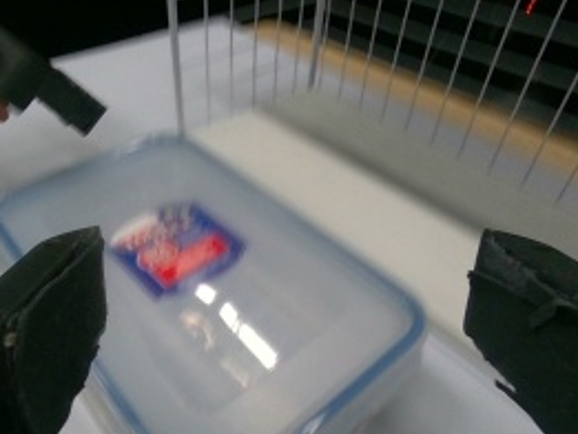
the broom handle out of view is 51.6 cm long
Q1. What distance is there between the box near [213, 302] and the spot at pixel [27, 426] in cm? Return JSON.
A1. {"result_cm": 12.4}

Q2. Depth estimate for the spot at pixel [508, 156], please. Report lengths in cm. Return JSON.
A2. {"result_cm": 40.3}

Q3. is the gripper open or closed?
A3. it's open

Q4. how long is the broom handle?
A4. the broom handle is 51.6 cm long.

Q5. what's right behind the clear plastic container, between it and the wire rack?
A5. a long white and grey slab-like thing sits between the container and the wire rack.

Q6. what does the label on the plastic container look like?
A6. it's a dark blue label with red and white markings on it.

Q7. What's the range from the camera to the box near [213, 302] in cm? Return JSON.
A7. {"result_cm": 18.7}

